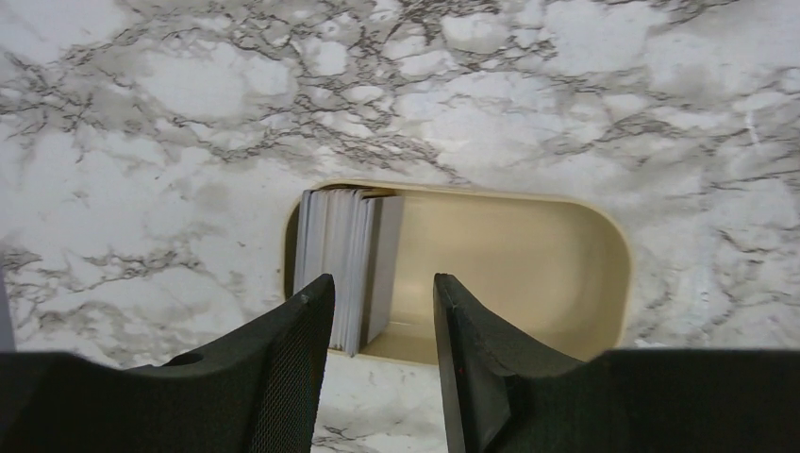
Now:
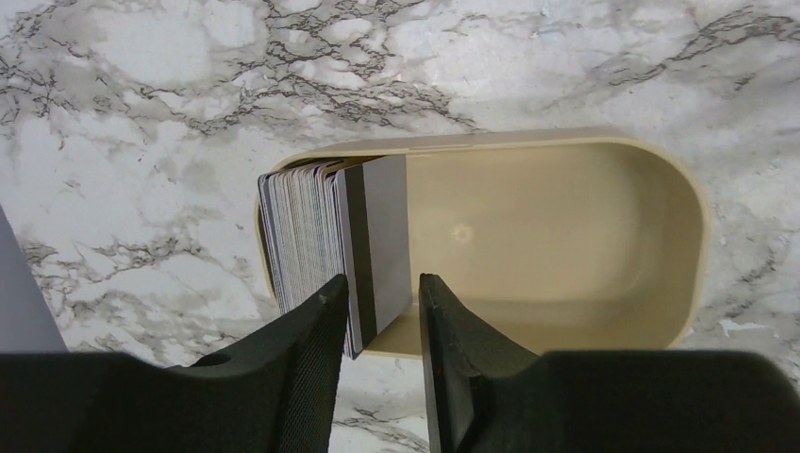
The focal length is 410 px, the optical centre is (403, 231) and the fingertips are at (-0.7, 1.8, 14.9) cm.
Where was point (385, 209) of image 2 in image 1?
[391, 237]
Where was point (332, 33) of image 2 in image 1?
[351, 94]
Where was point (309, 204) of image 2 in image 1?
[343, 222]
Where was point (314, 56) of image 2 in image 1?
[334, 109]
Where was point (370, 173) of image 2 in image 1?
[386, 203]
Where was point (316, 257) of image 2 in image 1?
[338, 270]
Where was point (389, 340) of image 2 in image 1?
[376, 349]
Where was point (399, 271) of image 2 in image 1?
[386, 293]
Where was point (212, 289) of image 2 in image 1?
[202, 302]
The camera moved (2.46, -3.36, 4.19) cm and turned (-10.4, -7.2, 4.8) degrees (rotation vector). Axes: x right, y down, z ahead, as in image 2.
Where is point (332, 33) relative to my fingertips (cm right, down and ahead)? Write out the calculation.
Same point in image 1: (351, 94)
Lens distortion: small
With the camera's turn undone = (351, 94) rotated by (10.4, 7.2, -4.8) degrees = (385, 10)
Shift in x = 385 − 332 = 53 px
Pixels from centre = 385 − 403 = -18 px
Depth = (focal length × move right − pixels from centre × move ahead) ÷ shift = (410 × 2.46 − (-18) × 4.19) ÷ 53 = (1008.6 − (-75.42)) ÷ 53 = 1084.02 ÷ 53 = 20.5 cm
Right of the camera = (x − centre x) × depth ÷ focal length = (332 − 403) × 20.5 ÷ 410 = -3.5 cm
Down from the camera = (y − centre y) × depth ÷ focal length = (33 − 231) × 20.5 ÷ 410 = -9.9 cm
Offset = (right, down, depth) − fingertips = (-3.5, -9.9, 20.5) − (-0.7, 1.8, 14.9) = (-2.8, -11.7, 5.6) cm
Between the fingers? no
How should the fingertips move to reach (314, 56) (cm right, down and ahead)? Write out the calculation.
Same point in image 1: (334, 109)
Lens distortion: small
With the camera's turn undone = (334, 109) rotated by (10.4, 7.2, -4.8) degrees = (369, 30)
Shift in x = 369 − 314 = 55 px
Pixels from centre = 369 − 403 = -34 px
Depth = (focal length × move right − pixels from centre × move ahead) ÷ shift = (410 × 2.46 − (-34) × 4.19) ÷ 55 = (1008.6 − (-142.46)) ÷ 55 = 1151.06 ÷ 55 = 20.9 cm
Right of the camera = (x − centre x) × depth ÷ focal length = (314 − 403) × 20.9 ÷ 410 = -4.5 cm
Down from the camera = (y − centre y) × depth ÷ focal length = (56 − 231) × 20.9 ÷ 410 = -8.9 cm
Offset = (right, down, depth) − fingertips = (-4.5, -8.9, 20.9) − (-0.7, 1.8, 14.9) = (-3.8, -10.7, 6.0) cm
Between the fingers? no
